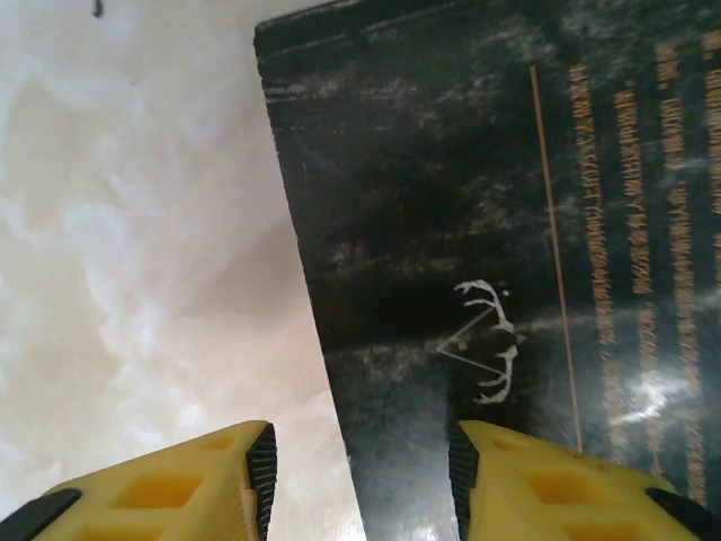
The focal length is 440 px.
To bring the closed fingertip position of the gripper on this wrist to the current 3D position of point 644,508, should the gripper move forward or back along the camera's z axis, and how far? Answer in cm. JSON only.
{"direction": "back", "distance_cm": 3.5}

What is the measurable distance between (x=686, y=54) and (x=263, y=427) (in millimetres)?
105

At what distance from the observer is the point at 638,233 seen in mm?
86

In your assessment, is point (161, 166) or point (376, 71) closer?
point (376, 71)

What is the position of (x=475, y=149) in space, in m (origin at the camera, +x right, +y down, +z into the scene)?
(0.023, -0.025, 0.087)

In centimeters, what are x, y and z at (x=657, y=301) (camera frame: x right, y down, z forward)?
(6.0, 0.5, 8.8)

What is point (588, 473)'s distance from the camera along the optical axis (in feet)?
0.22

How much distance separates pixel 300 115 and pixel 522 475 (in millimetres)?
77

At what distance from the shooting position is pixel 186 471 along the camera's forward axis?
0.07 meters

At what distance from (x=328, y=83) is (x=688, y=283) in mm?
82

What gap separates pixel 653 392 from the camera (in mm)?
92

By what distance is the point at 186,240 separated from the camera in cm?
11.5

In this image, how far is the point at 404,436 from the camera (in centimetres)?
10.2

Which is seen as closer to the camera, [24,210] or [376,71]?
[376,71]

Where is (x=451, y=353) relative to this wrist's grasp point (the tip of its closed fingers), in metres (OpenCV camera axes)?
(0.019, -0.018, 0.003)

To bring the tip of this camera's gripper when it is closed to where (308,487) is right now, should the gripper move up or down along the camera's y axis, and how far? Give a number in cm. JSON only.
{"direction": "down", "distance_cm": 2.6}

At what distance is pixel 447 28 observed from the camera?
0.273ft

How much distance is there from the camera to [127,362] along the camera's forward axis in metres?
0.13

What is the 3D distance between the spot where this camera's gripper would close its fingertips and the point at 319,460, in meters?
0.04

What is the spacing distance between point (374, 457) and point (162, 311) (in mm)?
68

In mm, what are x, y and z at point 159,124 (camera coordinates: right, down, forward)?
(-50, -37, 108)

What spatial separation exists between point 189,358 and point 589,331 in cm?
10.1

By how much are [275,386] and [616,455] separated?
0.08 metres

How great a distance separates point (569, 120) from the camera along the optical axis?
0.275 ft

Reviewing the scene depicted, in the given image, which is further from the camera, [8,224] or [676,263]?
[8,224]
